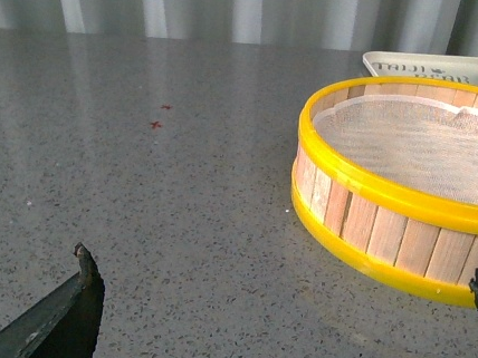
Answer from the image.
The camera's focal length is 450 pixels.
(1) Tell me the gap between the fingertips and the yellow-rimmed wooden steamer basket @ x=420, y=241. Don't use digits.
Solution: Seventeen centimetres
